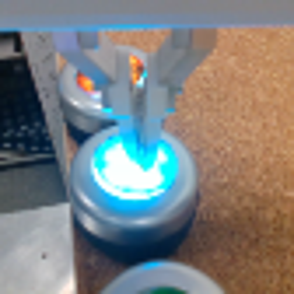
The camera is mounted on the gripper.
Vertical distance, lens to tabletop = 192 millimetres
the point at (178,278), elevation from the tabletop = 33 millimetres
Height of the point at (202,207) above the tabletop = 0 millimetres
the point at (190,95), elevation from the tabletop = 0 millimetres
